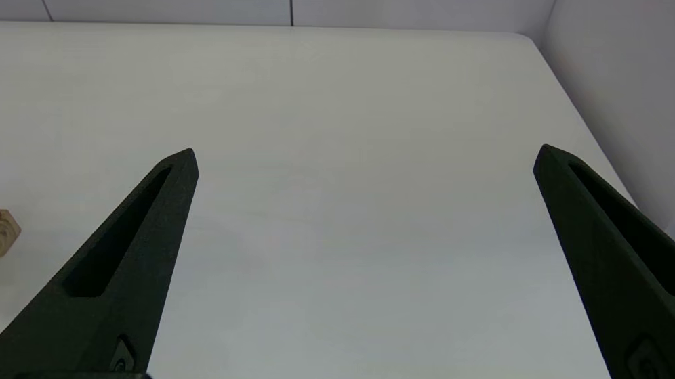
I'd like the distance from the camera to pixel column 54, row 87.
About 564 millimeters from the camera.
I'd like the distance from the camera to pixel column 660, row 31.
About 434 millimeters from the camera.
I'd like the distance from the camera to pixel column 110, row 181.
About 437 millimeters from the camera.
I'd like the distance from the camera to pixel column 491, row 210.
About 417 millimeters from the camera.
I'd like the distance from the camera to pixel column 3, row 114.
About 519 millimeters from the camera.
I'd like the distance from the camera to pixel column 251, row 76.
About 590 millimeters from the camera.
